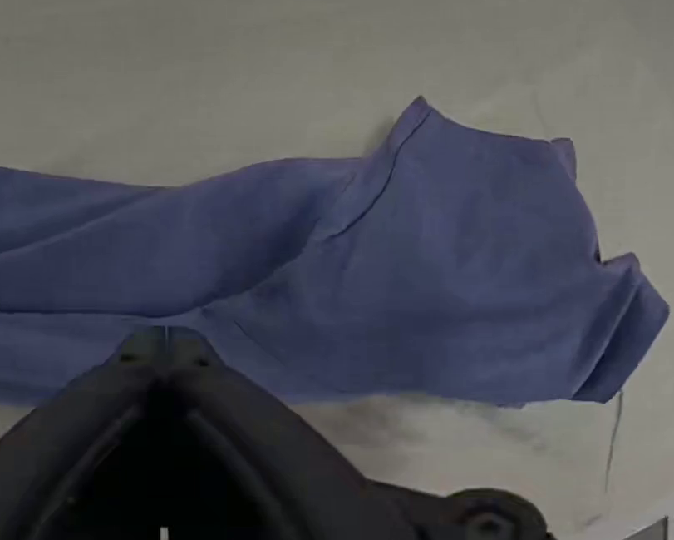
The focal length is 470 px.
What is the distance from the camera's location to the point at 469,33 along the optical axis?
13.57 inches

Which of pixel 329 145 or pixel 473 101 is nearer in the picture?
pixel 329 145

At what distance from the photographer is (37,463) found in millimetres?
59

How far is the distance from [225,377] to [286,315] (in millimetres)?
108

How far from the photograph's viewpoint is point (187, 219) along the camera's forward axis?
0.216m

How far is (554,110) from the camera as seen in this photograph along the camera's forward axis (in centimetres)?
32.4

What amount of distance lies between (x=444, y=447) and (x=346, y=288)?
0.324 ft

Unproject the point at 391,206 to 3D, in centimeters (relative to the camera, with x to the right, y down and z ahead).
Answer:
(2.4, -2.6, 20.4)

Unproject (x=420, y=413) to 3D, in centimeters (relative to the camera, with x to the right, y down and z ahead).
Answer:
(4.3, 7.0, 23.0)

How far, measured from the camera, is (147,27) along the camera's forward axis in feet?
0.969

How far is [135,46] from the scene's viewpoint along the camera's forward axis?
0.939ft

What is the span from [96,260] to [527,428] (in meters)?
0.233

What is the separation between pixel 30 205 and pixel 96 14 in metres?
0.191

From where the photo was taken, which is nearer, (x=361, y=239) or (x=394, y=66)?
(x=361, y=239)

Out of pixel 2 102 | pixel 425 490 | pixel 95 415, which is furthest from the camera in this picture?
pixel 2 102

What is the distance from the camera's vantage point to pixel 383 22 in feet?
1.095

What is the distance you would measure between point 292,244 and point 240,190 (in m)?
0.036

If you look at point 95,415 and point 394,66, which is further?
point 394,66

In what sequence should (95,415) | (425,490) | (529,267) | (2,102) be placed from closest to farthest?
(95,415)
(529,267)
(425,490)
(2,102)

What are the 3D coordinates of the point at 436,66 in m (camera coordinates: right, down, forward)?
(0.079, -0.139, 0.322)

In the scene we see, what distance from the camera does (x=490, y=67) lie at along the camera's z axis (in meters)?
0.331

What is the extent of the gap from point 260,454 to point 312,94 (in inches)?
10.28

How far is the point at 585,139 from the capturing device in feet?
1.042
